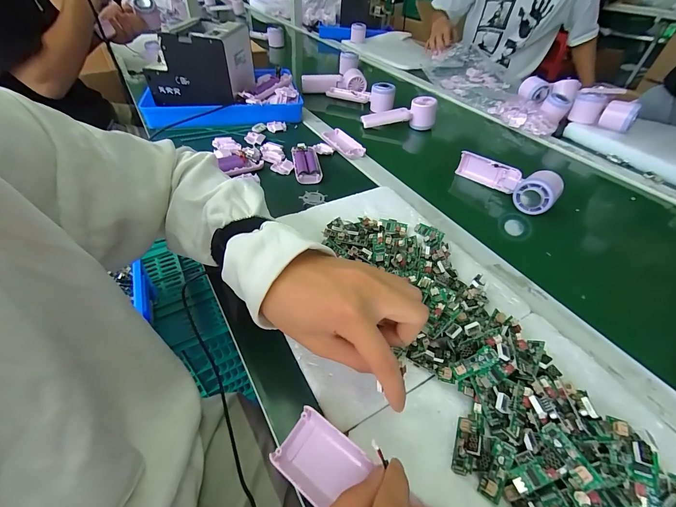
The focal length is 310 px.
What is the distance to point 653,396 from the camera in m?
0.29

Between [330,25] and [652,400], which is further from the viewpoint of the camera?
[330,25]

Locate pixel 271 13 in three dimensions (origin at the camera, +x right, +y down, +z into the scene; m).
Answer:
(-0.324, -1.162, 1.498)

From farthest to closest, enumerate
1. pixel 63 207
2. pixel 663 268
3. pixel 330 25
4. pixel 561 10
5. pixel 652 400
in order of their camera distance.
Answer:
pixel 330 25, pixel 561 10, pixel 663 268, pixel 652 400, pixel 63 207

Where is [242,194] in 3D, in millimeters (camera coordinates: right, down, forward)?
(-90, -55, 290)

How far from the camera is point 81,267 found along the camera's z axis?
22.8cm

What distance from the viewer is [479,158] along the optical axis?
531 millimetres

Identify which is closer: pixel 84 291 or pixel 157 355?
pixel 84 291

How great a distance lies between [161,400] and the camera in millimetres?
311

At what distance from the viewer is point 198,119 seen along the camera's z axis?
618mm

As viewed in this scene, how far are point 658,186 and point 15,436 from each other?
0.90 metres

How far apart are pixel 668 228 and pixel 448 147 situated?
0.69 metres

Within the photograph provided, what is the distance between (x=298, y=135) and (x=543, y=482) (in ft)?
2.08

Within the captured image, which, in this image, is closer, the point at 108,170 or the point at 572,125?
the point at 108,170

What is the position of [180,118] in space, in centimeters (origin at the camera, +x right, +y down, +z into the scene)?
(-31.4, -26.7, 61.5)

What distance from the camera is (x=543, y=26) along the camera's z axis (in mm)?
1062

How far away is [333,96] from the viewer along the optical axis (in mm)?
768

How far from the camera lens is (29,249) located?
0.20 meters

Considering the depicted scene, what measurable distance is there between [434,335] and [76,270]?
0.29 m

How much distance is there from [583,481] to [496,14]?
4.543 ft

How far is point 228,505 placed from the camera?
1.025 feet

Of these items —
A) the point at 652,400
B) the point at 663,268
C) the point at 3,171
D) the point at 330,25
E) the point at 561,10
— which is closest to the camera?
the point at 3,171

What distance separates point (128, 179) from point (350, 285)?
215 millimetres
